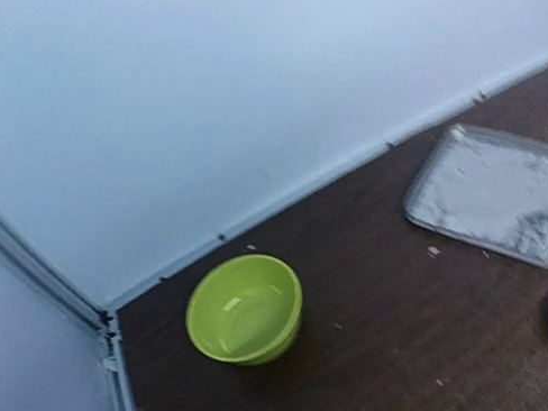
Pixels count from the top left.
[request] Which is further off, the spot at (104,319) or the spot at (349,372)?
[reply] the spot at (104,319)
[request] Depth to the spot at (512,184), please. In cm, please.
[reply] 38.5 cm
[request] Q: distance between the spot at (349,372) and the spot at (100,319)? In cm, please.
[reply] 35.9 cm
